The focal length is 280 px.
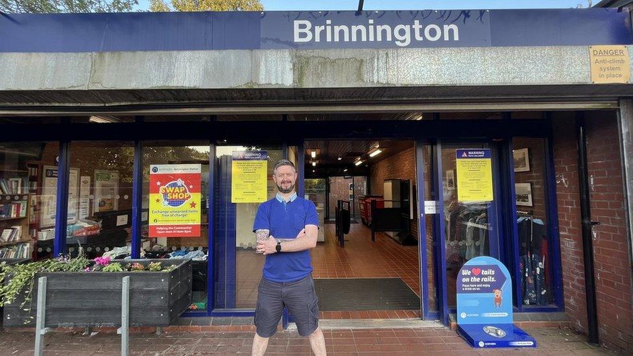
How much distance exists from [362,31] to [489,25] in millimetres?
1306

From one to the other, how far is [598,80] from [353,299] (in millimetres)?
3728

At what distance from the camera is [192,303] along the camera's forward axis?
3557mm

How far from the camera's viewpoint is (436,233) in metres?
3.61

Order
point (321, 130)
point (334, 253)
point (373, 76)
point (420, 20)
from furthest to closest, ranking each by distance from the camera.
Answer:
point (334, 253), point (321, 130), point (420, 20), point (373, 76)

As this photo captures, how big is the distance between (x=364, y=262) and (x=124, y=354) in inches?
189

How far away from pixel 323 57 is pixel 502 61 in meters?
1.46

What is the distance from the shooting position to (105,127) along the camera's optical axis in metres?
3.56

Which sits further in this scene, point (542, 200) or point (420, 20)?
point (542, 200)

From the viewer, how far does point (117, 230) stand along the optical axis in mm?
4016

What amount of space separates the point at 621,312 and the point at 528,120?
225 cm

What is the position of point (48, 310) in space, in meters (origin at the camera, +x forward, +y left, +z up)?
(2.53, 2.40, -1.19)

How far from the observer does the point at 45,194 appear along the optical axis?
409 centimetres

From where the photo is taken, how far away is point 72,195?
149 inches

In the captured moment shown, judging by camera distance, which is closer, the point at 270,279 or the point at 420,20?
the point at 270,279

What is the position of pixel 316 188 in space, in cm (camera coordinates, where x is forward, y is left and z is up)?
(1280, -1, -47)

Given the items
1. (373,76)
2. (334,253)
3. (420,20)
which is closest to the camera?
(373,76)

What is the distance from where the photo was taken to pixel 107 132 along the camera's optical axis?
11.7ft

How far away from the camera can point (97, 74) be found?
2287mm

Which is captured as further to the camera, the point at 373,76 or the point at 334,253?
the point at 334,253

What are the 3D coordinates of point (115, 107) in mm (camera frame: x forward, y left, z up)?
(2586, 1853, 644)

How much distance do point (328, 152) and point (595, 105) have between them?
262 inches

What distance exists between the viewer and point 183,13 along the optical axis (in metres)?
2.78
